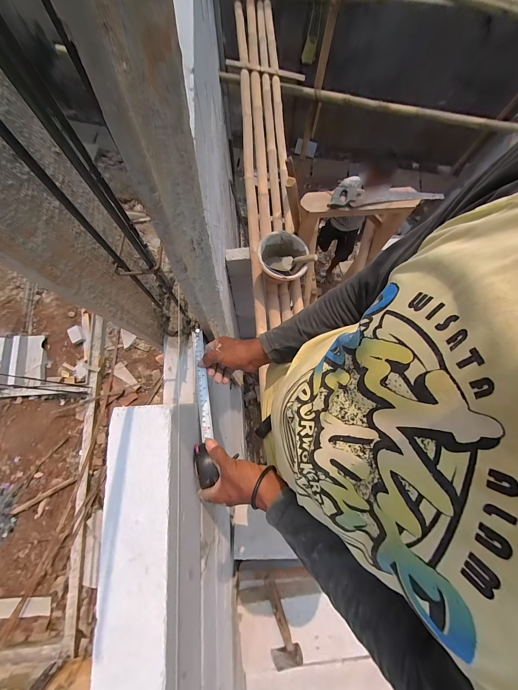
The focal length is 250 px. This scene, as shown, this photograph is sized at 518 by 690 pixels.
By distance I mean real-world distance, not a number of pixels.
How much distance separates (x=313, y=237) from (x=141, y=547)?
58.71 inches

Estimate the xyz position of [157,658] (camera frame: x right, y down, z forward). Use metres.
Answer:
(-0.104, 0.319, 0.259)

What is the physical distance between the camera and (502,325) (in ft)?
0.419

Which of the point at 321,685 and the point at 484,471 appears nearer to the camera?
the point at 484,471

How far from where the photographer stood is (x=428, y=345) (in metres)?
0.162

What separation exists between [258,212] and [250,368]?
1454 millimetres

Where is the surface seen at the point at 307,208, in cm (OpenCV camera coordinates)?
(22.7, -63.6, 118.3)

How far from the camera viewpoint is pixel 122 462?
0.298 meters

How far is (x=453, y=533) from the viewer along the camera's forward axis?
0.428 feet

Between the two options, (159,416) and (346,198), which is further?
(346,198)

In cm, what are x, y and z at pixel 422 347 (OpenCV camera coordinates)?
(10.6, 0.2, 16.5)

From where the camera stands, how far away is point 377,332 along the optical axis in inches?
7.87

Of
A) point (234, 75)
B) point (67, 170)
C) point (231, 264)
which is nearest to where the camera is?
point (67, 170)

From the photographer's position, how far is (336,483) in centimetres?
23.5

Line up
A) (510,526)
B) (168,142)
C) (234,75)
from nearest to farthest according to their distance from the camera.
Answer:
(510,526)
(168,142)
(234,75)

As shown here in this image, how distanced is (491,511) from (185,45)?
1.366 meters

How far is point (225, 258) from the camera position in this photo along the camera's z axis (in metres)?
1.582

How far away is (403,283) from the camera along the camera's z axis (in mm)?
196

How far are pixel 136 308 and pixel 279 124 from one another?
206.6 centimetres

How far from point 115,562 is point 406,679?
11.66 inches

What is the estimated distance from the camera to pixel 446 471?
14.6 cm

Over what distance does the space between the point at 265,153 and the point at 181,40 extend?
999mm

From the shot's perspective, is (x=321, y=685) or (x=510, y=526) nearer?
(x=510, y=526)
